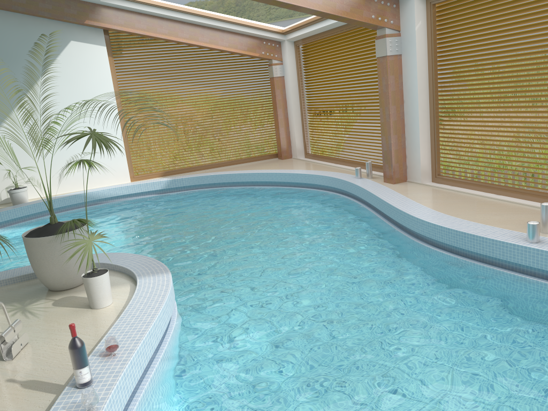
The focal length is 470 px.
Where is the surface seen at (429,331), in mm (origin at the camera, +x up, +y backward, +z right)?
(-1049, -3952, 1295)

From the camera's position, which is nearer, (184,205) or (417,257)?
(417,257)

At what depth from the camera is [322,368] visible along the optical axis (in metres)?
3.59

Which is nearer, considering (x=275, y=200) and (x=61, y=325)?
(x=61, y=325)

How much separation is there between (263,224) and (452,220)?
121 inches

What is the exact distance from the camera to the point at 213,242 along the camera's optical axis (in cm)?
709

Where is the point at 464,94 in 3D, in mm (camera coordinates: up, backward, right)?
(1755, -7501, 3016)

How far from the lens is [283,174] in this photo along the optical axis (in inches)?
410

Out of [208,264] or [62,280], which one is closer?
[62,280]

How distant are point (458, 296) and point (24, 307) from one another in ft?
13.9

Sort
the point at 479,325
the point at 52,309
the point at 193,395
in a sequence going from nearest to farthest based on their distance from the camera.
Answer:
the point at 193,395
the point at 479,325
the point at 52,309

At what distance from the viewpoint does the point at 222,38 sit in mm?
11749

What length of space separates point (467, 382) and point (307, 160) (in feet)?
30.9

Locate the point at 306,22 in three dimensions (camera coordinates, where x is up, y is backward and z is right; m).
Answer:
(4.10, -10.63, 0.72)

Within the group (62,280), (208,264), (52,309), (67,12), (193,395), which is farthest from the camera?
(67,12)

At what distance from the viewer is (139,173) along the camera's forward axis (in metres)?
20.8

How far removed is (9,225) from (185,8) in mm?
6097

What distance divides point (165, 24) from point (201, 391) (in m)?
9.76

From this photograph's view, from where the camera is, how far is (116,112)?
11428 mm

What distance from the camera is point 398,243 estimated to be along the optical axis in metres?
6.15

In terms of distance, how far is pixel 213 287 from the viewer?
17.7 ft

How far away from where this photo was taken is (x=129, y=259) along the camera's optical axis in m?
5.61

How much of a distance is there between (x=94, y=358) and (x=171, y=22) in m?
9.57
